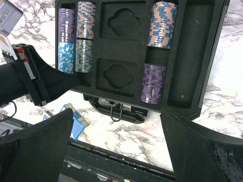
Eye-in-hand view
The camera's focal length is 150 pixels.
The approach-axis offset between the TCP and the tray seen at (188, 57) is 13 cm.
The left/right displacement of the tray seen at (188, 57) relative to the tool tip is 12 cm right.
